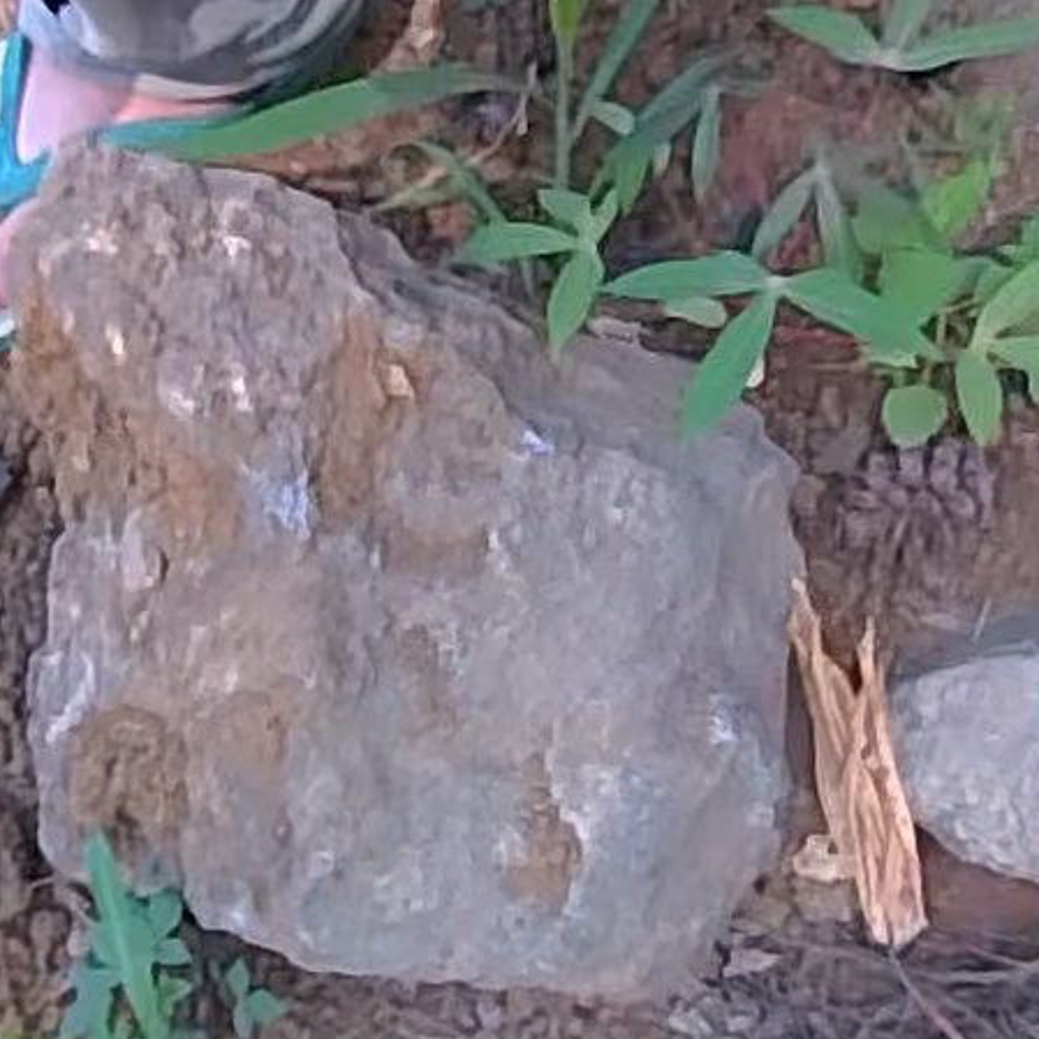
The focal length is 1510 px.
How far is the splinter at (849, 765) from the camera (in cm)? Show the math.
Opposite edges: (802, 578), (874, 943)
Real span ≈ 13.0 cm
Span in the image = √((874 − 802)² + (943 − 578)²) = 372 px
Depth = focal length × real span ÷ span in the image = 1510 × 13.0 ÷ 372 = 52.8 cm
